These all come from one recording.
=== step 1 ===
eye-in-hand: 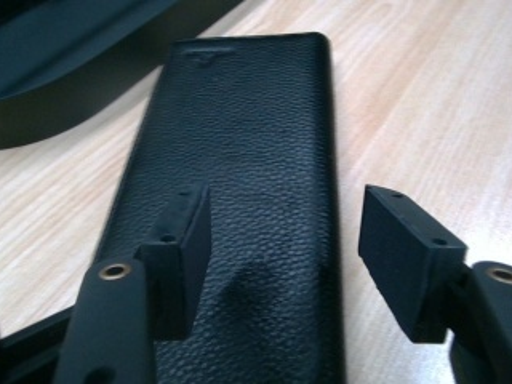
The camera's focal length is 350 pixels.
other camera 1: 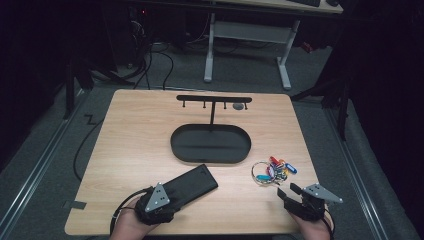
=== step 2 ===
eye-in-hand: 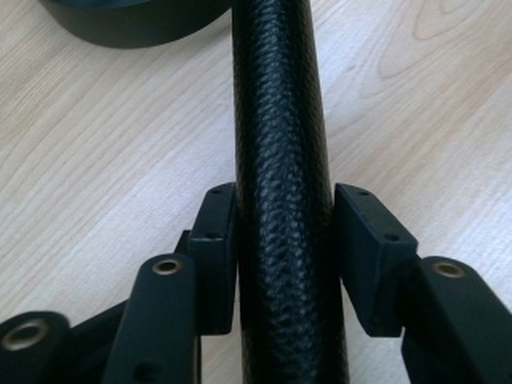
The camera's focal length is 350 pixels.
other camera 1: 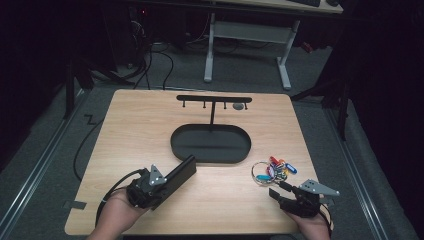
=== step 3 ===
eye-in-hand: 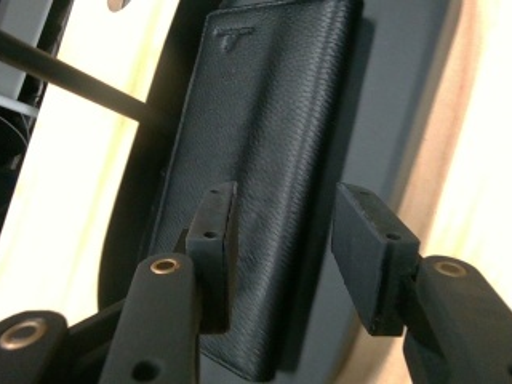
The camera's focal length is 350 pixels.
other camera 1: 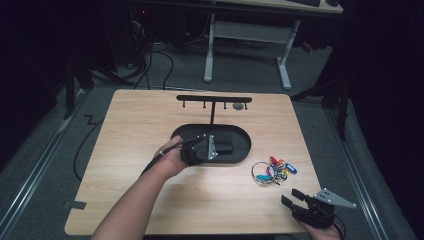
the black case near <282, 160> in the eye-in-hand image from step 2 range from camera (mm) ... 92
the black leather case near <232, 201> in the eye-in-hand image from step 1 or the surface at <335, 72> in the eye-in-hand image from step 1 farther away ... surface at <335, 72> in the eye-in-hand image from step 1
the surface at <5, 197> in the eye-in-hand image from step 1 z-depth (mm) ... 170
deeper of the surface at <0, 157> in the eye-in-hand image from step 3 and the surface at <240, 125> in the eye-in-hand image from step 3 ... surface at <0, 157> in the eye-in-hand image from step 3
